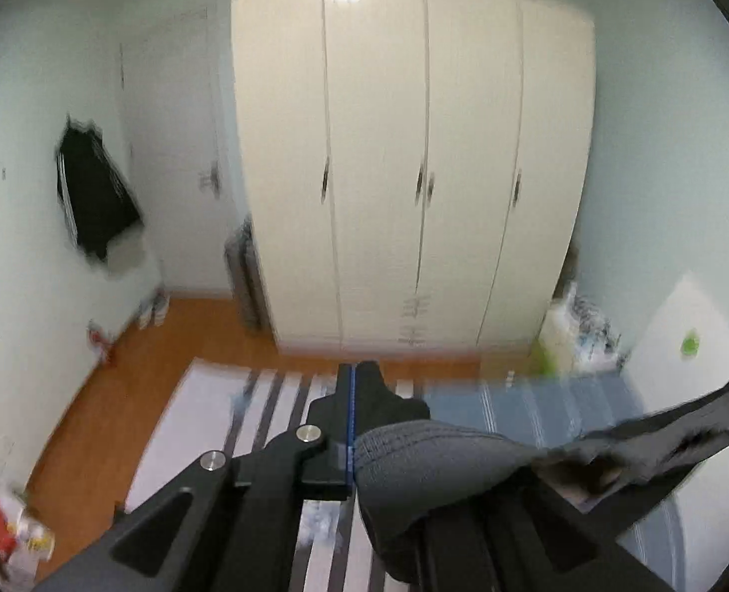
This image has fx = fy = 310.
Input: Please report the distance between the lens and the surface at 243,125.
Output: 104.3 centimeters.
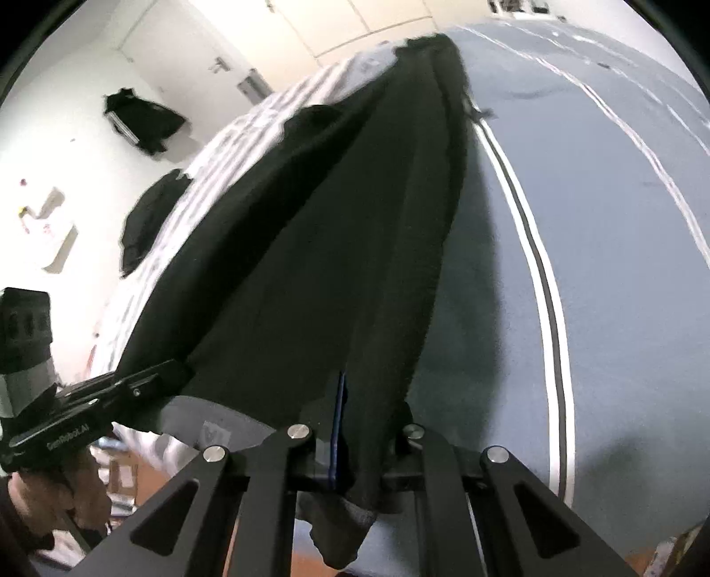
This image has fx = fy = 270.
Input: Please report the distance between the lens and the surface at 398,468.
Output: 6.8 centimeters.
